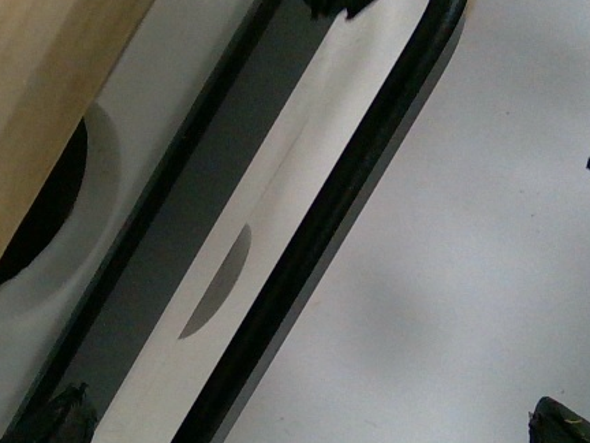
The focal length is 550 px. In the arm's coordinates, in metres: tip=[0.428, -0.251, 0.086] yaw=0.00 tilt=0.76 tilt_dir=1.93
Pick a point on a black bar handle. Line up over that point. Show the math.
Black bar handle: pixel (301, 285)
Going straight down, the gripper lands at: (378, 384)
Error right in the image ≈ 0.001 m
Error up in the image ≈ 0.019 m
Image right, in the arm's axes = (cos(yaw), sin(yaw)) = (cos(0.00), sin(0.00)) = (1.000, 0.000)
Image up, in the arm's axes = (-sin(yaw), cos(yaw)) = (0.000, 1.000)
Move = error right × image right + error up × image up = 0.001 × (1.000, 0.000) + 0.019 × (0.000, 1.000) = (0.001, 0.019) m
Target = tip + move = (0.428, -0.251) + (0.001, 0.019) = (0.429, -0.232) m
Distance to move = √(0.001² + 0.019²) = 0.019 m
Lined up before moving (within 0.02 m)? 0.019 < 0.02, so yes
